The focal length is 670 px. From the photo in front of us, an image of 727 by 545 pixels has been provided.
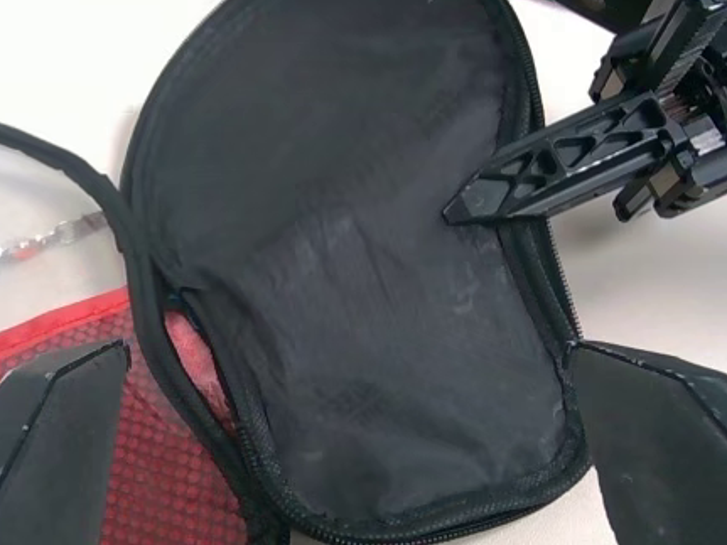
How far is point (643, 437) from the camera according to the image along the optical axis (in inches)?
3.38

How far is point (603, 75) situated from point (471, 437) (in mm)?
137

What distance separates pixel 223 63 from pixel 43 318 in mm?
113

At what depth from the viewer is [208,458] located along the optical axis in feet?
0.59

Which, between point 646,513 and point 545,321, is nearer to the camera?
point 646,513

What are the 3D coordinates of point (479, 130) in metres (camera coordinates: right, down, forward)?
(0.043, -0.053, 0.256)

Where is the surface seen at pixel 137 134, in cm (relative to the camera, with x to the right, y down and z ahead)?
(-8.0, -4.9, 23.1)

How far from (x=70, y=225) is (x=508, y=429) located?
6.70 inches

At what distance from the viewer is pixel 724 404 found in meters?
0.08

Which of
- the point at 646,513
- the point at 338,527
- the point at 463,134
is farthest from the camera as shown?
the point at 463,134

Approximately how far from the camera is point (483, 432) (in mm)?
207

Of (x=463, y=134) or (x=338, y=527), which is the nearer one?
(x=338, y=527)

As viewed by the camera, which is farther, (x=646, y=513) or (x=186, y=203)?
(x=186, y=203)

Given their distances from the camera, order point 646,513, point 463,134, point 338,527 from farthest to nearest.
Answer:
1. point 463,134
2. point 338,527
3. point 646,513

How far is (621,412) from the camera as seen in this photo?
0.09m

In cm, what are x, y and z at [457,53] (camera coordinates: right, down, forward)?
(3.5, -8.3, 25.9)

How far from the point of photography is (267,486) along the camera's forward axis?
0.17 m

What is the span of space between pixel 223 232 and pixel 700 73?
167 millimetres

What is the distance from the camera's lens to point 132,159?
227 mm

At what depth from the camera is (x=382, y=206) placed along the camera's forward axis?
0.24 metres

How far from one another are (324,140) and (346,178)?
0.02m

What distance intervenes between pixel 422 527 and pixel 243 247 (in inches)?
4.09

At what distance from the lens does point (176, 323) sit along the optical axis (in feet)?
0.67
